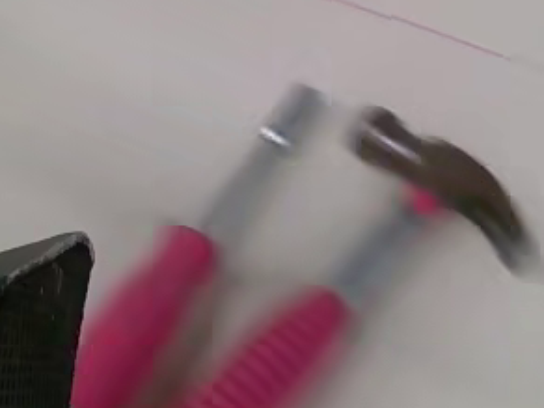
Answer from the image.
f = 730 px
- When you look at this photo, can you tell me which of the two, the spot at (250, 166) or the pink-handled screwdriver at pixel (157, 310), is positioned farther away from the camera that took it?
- The spot at (250, 166)
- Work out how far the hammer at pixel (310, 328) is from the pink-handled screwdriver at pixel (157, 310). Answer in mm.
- 42 mm
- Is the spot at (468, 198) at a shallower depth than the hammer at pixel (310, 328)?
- No
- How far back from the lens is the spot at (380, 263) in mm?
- 221 mm
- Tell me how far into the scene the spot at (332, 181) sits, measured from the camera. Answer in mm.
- 244 mm
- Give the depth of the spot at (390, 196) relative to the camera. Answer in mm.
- 239 mm
